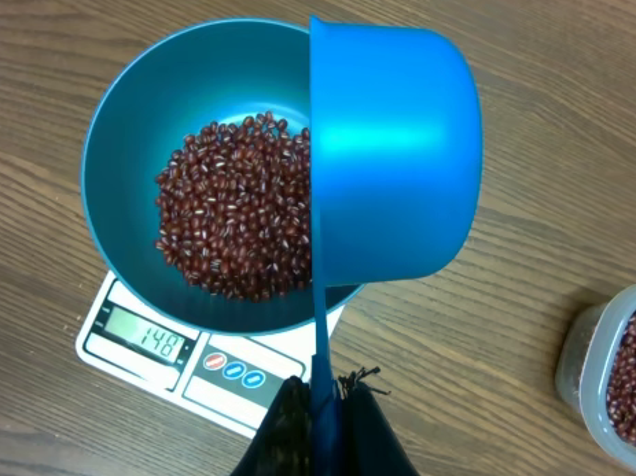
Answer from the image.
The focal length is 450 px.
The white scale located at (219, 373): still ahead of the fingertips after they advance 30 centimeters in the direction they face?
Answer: No.
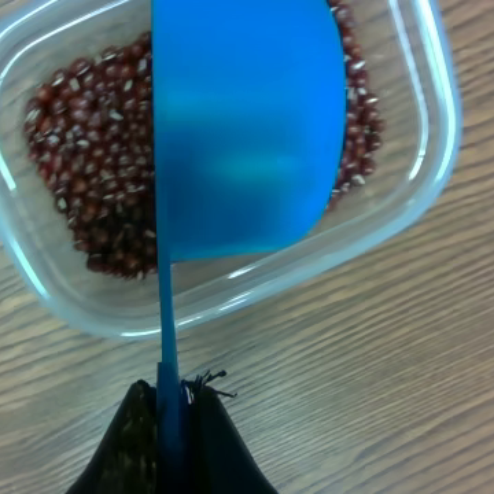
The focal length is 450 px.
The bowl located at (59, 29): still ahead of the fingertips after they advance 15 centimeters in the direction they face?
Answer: No.
